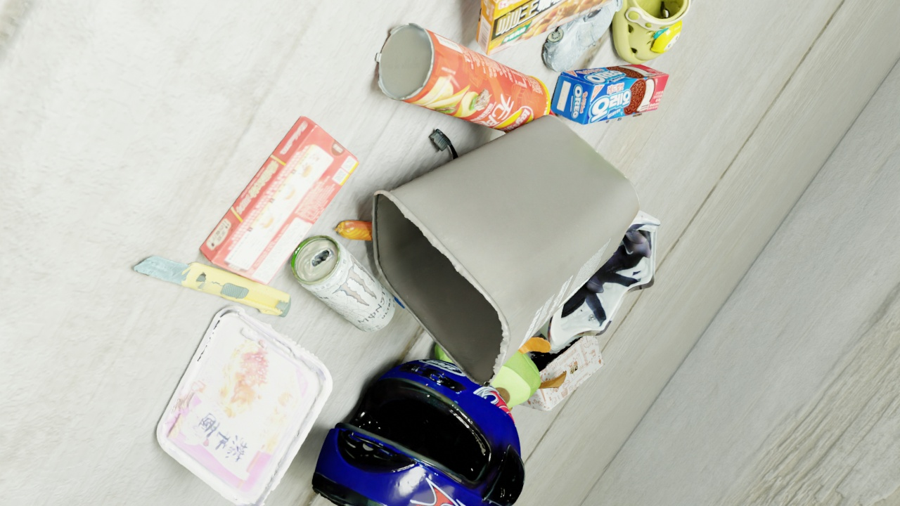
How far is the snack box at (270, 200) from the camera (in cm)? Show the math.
Edges: (331, 136), (228, 271)
True size across the line of sight ≈ 15.6 cm
Size in the image = √((331 - 228)² + (271 - 136)²) = 170 px
Focal length ≈ 650 px
Depth = focal length · true size / size in the image = 650 · 15.6 / 170 = 59.6 cm
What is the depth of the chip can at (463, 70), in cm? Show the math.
Edges: (384, 43), (548, 114)
True size across the line of sight ≈ 18.3 cm
Size in the image = √((548 - 384)² + (114 - 43)²) = 179 px
Depth = focal length · true size / size in the image = 650 · 18.3 / 179 = 66.5 cm
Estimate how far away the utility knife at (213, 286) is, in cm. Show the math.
Edges: (142, 259), (289, 307)
True size across the line of sight ≈ 14.7 cm
Size in the image = √((289 - 142)² + (307 - 259)²) = 155 px
Depth = focal length · true size / size in the image = 650 · 14.7 / 155 = 61.6 cm
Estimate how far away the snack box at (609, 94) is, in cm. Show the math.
Edges: (551, 100), (664, 88)
True size across the line of sight ≈ 15.7 cm
Size in the image = √((664 - 551)² + (100 - 88)²) = 114 px
Depth = focal length · true size / size in the image = 650 · 15.7 / 114 = 89.5 cm
